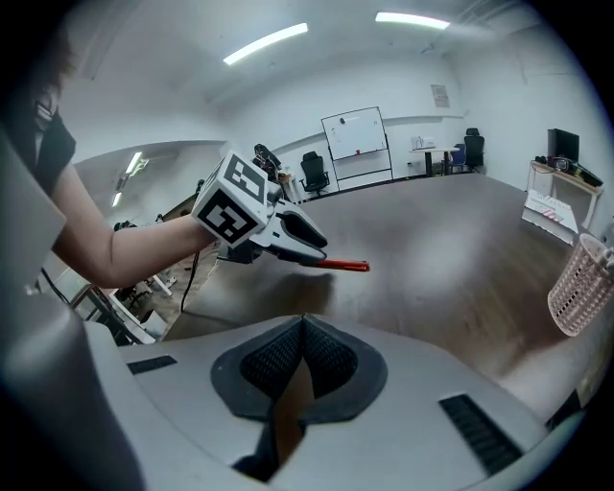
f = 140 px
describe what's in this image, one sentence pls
A fisheye view over a wooden table in a white-walled room, where a person's arm works a gripper with black-and-white tags on it that holds a thin red object, with a perforated basket off to the right.
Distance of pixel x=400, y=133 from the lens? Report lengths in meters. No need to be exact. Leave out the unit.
2.4
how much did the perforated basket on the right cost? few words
Can't tell from a photo.
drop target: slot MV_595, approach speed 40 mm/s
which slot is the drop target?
The drop target is slot MV_595.
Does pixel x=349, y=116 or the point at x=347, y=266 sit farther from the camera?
pixel x=349, y=116
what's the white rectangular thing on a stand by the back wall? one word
Whiteboard
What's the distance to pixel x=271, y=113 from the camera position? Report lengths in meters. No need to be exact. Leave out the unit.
2.6
